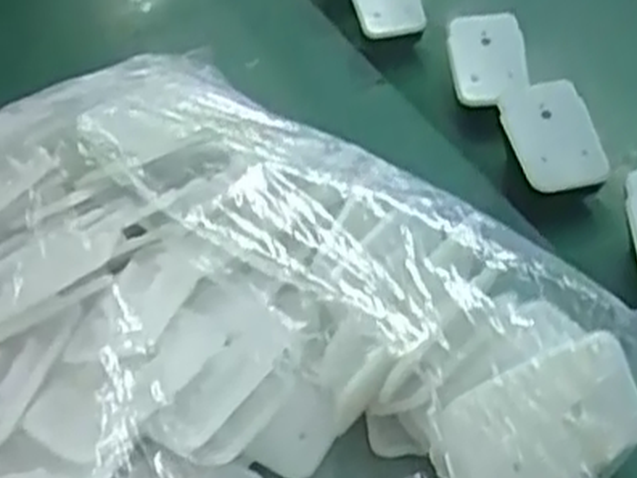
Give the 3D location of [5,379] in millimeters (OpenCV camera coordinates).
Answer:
(-108, 48, 328)

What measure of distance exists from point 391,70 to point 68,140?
0.858 ft

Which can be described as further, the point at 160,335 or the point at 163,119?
the point at 163,119

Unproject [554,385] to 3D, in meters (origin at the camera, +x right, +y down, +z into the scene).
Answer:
(0.081, 0.050, 0.318)

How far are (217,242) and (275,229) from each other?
2.2 centimetres

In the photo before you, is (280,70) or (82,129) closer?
(82,129)

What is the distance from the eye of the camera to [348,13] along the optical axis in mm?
624

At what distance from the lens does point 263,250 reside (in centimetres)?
33.9

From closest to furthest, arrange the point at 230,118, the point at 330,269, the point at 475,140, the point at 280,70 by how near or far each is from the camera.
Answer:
the point at 330,269 < the point at 230,118 < the point at 475,140 < the point at 280,70

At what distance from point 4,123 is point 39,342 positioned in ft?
0.41

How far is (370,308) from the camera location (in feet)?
1.08

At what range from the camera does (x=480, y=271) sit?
33.3 centimetres

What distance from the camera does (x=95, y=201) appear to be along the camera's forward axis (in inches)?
14.93

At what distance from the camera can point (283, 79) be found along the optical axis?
0.61m

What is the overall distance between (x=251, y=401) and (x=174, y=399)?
0.089 feet

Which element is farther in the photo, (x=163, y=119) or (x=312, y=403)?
(x=163, y=119)

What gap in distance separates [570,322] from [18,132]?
0.807ft

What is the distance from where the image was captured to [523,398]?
31.8 centimetres

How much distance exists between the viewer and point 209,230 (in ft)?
1.13

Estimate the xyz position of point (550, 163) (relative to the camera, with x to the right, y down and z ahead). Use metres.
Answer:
(0.113, -0.037, 0.455)

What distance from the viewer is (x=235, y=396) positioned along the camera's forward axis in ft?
1.08

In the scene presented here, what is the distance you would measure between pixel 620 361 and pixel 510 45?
25.3cm

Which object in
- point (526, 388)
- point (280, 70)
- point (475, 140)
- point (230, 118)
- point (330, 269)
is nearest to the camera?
point (526, 388)
